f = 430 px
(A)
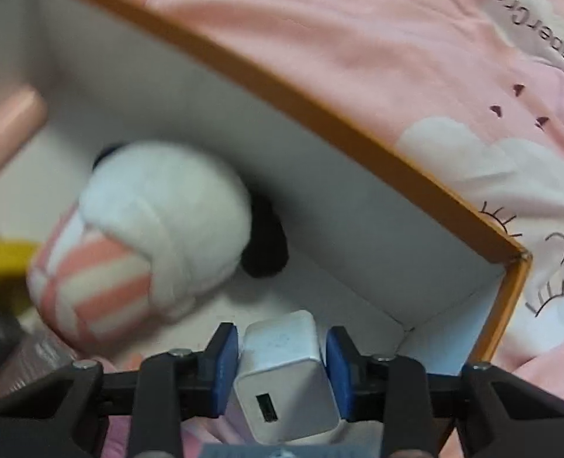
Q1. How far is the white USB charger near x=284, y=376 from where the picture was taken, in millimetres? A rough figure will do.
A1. 132 millimeters.

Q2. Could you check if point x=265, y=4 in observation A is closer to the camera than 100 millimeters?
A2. No.

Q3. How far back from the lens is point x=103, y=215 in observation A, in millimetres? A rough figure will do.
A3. 173 millimeters.

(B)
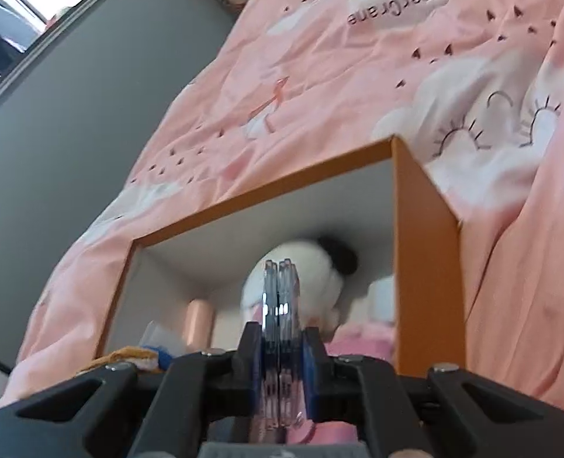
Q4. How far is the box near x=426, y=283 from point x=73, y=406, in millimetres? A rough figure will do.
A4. 215 millimeters.

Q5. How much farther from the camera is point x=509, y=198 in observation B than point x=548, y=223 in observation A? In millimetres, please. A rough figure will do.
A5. 52 millimeters.

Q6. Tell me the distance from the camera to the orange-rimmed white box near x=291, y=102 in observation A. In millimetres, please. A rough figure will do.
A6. 157 millimeters.

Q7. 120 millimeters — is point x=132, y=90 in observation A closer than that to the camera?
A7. No.

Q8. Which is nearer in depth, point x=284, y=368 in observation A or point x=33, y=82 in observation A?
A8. Point x=284, y=368 in observation A.

